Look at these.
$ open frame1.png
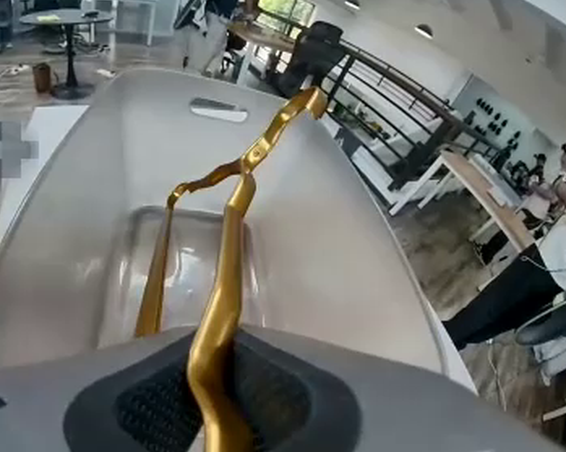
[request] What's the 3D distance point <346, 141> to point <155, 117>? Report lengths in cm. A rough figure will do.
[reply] About 257 cm
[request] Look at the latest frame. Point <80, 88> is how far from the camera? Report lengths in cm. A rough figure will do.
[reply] About 170 cm
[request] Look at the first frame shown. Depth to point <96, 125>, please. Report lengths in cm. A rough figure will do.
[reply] About 16 cm
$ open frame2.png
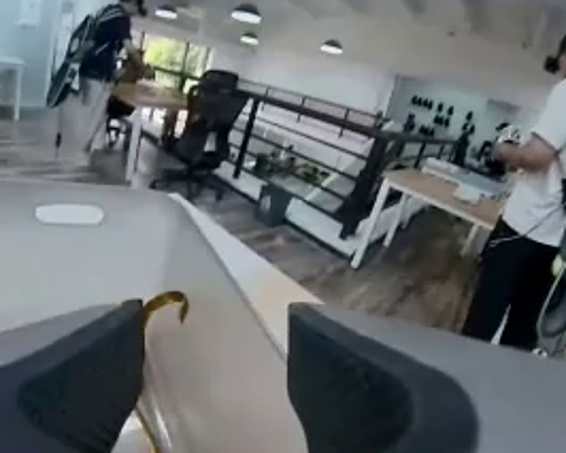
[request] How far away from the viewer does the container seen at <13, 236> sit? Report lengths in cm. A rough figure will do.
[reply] About 27 cm
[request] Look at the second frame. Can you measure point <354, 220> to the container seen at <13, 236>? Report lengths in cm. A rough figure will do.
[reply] About 261 cm
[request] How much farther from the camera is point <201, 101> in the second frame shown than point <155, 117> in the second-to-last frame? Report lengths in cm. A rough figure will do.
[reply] 223 cm
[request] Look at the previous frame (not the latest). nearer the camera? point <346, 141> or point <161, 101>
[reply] Point <161, 101>
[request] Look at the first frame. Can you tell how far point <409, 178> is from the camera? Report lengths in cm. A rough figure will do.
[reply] About 254 cm
